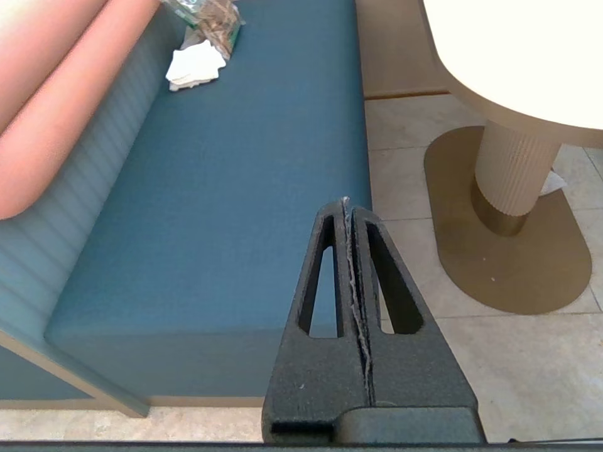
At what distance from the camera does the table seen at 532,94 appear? 14.6 inches.
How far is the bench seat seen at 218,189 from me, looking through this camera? 30.5 inches.
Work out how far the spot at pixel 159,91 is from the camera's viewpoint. 40.9 inches.
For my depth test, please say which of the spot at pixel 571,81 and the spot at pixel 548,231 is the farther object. The spot at pixel 548,231.
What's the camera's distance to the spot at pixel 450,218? 45.4 inches.
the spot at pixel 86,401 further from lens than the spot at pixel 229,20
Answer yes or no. No.
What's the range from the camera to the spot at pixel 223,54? 43.7 inches.
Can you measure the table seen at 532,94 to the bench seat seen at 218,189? 21.6 inches.
